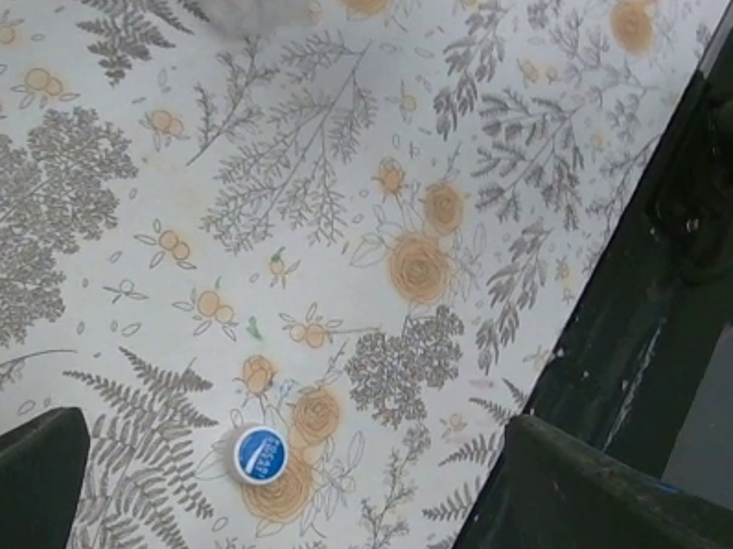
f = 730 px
**At what distance from the camera does the spot at pixel (726, 50) appear? (Unit: centimeters)**
58.7 cm

**What's the 3D distance the spot at pixel (393, 345) to the spot at pixel (726, 50)? (Unit: centimeters)**
37.4 cm

**In this photo, does the spot at pixel (255, 350) lie less than 70 cm from the point the shot was taken from?**
yes

**Give me the depth of the spot at pixel (709, 87). (Unit: centimeters)**
57.2 cm

**Depth estimate for the spot at pixel (393, 345), please. (Unit: centimeters)**
40.9 cm

**Would the spot at pixel (96, 345) be farther from the viewpoint than the spot at pixel (428, 269)?**
no

**Distance between the spot at pixel (553, 284) and the spot at pixel (709, 87) please
(Unit: centimeters)**
22.1 cm

**what depth is the spot at pixel (553, 284) at
(Unit: centimeters)**
47.4 cm

